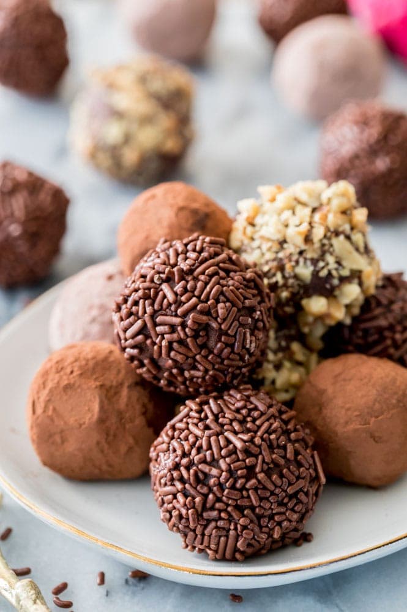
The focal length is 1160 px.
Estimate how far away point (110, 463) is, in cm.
22.0
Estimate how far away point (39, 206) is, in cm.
29.3
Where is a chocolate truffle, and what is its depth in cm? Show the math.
Location: (235, 474)
Endpoints: (171, 420), (302, 531)
Size in the image = √((302 - 171)² + (531 - 420)²) = 172 px
Physical size ≈ 3.0 cm
Depth = focal length × physical size / size in the image = 1160 × 3.0 / 172 = 20.2 cm
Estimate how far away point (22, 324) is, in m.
0.260
